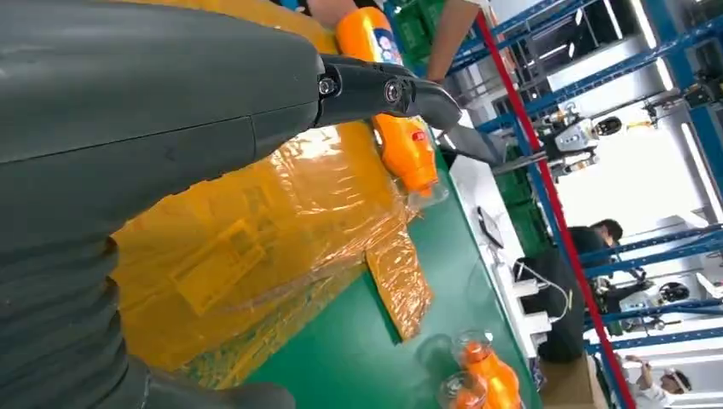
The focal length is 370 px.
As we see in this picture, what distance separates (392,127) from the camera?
0.520 metres

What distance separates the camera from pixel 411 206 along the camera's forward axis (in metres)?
0.583

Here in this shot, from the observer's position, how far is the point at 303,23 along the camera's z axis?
18.71 inches

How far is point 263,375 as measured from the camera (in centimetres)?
26.1
